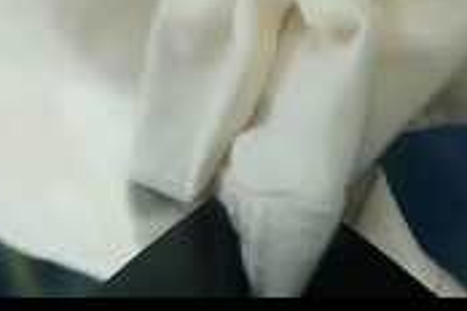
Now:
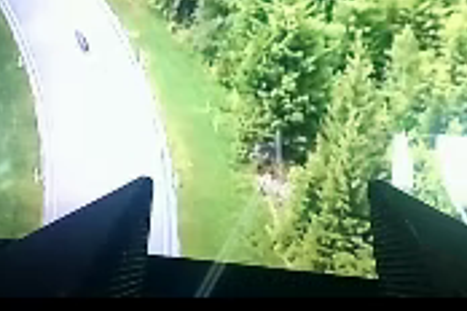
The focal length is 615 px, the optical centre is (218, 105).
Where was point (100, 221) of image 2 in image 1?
on the gripper
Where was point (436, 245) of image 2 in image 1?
on the gripper
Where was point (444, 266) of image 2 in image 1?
on the gripper
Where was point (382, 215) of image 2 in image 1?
on the gripper
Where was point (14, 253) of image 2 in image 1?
on the gripper
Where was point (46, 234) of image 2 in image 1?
on the gripper
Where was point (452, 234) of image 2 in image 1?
on the gripper
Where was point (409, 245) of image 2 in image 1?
on the gripper
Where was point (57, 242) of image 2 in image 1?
on the gripper
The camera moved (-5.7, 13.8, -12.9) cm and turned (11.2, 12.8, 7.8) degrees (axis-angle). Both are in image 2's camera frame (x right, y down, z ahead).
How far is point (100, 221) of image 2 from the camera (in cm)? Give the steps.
Same point in image 1: it moves with the camera, so can't triangulate
Depth ≈ 13.1 cm
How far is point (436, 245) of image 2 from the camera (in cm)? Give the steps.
Same point in image 1: it moves with the camera, so can't triangulate
Depth ≈ 12.3 cm
